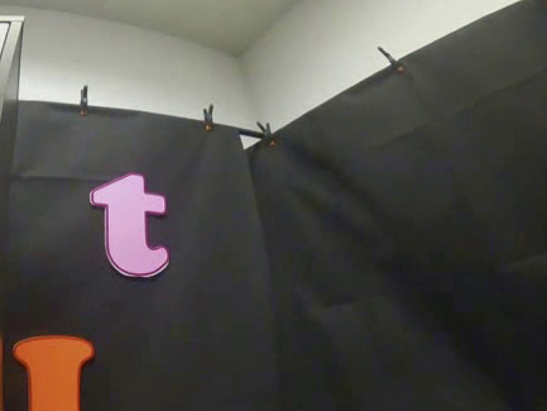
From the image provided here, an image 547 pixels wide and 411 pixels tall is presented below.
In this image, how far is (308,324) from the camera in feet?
3.22

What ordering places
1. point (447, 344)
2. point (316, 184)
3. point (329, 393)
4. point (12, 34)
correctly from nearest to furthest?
point (12, 34), point (447, 344), point (329, 393), point (316, 184)

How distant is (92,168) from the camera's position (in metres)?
0.94

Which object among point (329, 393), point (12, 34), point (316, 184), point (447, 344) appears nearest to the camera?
point (12, 34)

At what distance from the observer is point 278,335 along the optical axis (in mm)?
1019

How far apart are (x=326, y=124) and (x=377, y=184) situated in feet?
0.90

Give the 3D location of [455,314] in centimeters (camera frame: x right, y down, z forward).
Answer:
(40.5, 22.0, 77.6)

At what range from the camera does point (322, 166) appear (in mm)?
1126

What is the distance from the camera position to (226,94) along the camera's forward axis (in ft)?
7.02

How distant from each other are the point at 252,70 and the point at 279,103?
41.2 cm

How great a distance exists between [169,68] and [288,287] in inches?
59.59

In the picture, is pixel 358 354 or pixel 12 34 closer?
pixel 12 34

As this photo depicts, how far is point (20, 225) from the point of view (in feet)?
2.46

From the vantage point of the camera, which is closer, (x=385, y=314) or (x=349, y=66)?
(x=385, y=314)

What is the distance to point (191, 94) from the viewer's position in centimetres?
196.7

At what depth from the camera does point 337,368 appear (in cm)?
89.2

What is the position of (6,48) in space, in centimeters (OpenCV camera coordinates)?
(-30.8, -25.6, 41.0)

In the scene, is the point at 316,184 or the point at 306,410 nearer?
the point at 306,410

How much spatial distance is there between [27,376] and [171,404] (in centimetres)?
33.4

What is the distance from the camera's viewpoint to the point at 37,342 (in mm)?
650

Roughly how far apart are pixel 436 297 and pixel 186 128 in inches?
33.85

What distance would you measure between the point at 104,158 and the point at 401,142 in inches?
29.58

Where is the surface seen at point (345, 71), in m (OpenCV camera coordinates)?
(0.379, -0.693, 1.769)
